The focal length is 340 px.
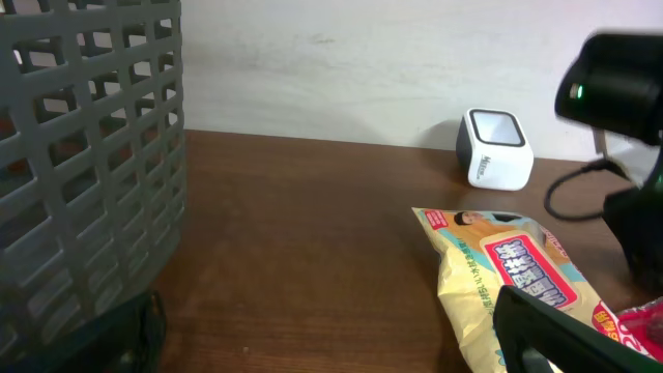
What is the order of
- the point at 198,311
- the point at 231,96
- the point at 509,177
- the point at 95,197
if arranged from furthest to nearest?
the point at 231,96, the point at 509,177, the point at 198,311, the point at 95,197

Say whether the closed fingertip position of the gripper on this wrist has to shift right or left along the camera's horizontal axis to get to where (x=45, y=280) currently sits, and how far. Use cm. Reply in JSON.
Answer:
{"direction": "left", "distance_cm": 15.0}

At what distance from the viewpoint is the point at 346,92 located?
0.595 meters

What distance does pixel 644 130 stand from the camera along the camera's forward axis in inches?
8.81

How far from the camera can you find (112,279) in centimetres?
23.6

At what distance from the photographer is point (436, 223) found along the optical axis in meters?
0.339

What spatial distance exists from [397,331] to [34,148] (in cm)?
27.5

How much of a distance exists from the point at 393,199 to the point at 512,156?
186 millimetres

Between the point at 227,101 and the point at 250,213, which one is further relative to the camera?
the point at 227,101

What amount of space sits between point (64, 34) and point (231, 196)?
0.301 m

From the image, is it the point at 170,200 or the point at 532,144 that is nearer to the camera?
the point at 170,200

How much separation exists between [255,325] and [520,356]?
24.3cm

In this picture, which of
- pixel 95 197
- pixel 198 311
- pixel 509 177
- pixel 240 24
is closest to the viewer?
pixel 95 197

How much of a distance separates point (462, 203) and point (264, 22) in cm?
42.0

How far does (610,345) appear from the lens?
0.213 ft

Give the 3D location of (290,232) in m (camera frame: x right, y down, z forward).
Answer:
(-0.049, 0.053, 0.394)

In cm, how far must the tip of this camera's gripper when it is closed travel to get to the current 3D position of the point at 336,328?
21.0

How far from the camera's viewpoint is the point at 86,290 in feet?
0.682

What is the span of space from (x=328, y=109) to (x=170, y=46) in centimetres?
37.0

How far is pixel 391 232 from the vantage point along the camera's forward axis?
406mm

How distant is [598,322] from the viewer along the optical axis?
0.247 m

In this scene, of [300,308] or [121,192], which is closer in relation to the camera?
[121,192]

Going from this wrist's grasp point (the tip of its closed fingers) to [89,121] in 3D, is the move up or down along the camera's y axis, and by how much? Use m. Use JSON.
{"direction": "up", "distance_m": 0.070}

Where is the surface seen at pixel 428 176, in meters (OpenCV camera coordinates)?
(0.152, -0.017, 0.534)

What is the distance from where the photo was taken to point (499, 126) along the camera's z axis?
1.727 feet

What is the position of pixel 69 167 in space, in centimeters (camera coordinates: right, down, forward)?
(-13.9, -1.1, 17.6)

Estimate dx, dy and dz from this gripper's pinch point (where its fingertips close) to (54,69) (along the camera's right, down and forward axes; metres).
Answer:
(-0.132, -0.090, 0.063)
